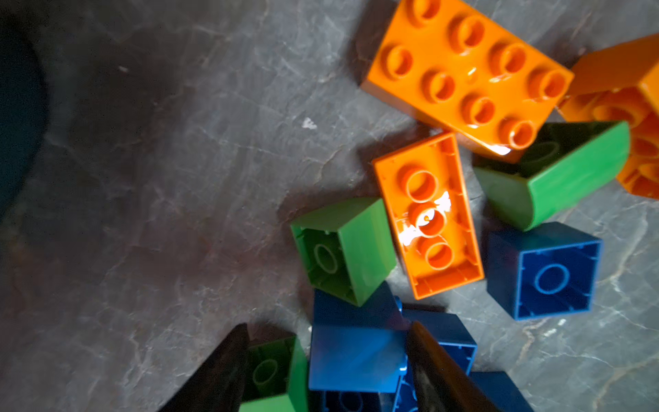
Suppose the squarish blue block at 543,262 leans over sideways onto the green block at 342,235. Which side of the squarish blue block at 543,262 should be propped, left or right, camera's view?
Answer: Left
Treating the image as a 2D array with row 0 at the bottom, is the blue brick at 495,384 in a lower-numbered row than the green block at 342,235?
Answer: Yes
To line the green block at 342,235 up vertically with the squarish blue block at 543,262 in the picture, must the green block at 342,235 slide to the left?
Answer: No
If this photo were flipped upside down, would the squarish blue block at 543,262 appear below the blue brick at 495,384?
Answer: Yes
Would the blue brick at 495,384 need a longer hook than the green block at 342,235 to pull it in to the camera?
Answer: Yes
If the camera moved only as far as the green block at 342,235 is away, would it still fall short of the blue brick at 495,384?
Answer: Yes
